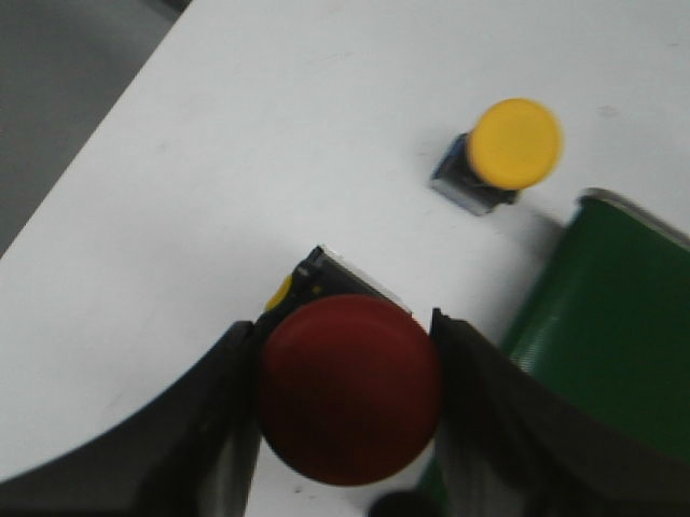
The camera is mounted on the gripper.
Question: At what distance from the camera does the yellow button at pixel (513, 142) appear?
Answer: Around 8.7 in.

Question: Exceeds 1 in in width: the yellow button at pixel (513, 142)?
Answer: yes

